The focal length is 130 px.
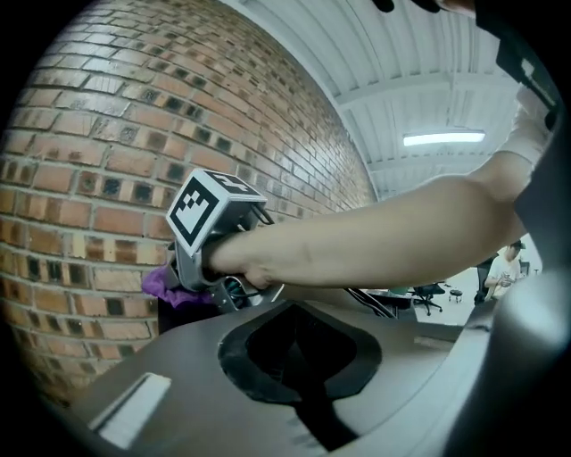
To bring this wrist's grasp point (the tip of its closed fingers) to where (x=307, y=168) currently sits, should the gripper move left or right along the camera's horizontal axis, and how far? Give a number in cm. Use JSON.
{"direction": "right", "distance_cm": 8.2}

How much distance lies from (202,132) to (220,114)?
0.305 ft

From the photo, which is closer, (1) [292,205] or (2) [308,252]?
(2) [308,252]

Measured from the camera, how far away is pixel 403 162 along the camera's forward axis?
211.7 cm

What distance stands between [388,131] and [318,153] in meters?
1.999

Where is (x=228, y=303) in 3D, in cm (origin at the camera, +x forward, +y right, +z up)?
(12.6, -6.5, -7.9)

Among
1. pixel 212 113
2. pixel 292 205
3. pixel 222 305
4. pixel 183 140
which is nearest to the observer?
pixel 222 305

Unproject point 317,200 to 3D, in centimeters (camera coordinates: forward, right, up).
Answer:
(70.7, 14.9, 15.4)

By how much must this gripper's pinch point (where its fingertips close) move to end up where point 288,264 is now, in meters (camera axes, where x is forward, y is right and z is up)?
(0.003, -0.009, 0.023)

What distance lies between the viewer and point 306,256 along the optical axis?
107mm

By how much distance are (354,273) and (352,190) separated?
4.530 ft

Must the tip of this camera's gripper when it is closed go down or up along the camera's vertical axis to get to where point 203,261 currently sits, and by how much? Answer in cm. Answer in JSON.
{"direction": "up", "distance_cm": 2.0}

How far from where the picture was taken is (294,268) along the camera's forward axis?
113 millimetres

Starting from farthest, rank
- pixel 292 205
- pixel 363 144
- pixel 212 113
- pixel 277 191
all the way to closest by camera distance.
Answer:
pixel 363 144 > pixel 292 205 > pixel 277 191 > pixel 212 113

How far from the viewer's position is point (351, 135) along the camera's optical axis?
1.407 m

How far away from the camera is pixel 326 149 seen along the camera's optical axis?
2.678 ft

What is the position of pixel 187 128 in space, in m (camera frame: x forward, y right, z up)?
(0.243, -0.257, 0.255)

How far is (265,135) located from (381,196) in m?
4.539

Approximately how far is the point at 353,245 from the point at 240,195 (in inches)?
4.14

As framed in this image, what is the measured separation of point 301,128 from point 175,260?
0.757 metres

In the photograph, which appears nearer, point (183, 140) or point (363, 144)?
point (183, 140)

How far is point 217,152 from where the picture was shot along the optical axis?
0.312 m

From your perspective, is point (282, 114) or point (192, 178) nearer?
point (192, 178)

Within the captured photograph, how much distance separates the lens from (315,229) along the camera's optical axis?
0.106 m

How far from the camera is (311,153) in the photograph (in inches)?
26.50

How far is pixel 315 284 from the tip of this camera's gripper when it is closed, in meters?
0.015

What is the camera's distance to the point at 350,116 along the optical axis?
1.495 meters
